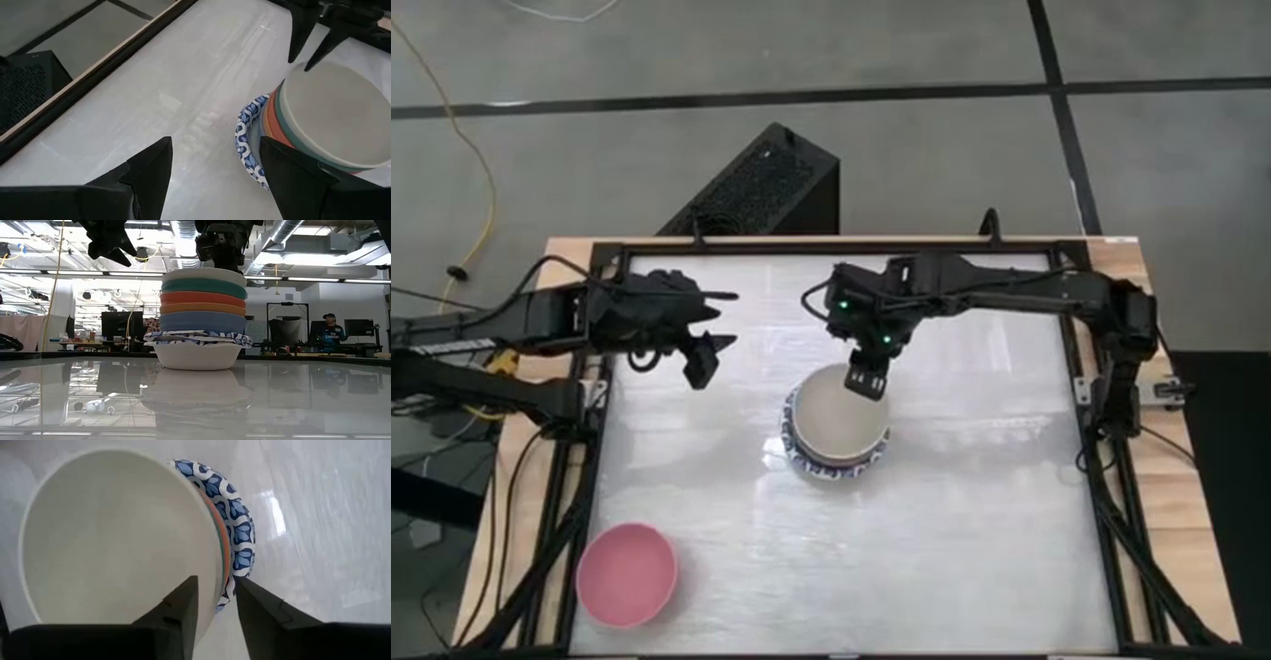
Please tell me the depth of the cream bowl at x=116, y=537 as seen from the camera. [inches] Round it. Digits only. 8
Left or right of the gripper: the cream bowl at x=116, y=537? left
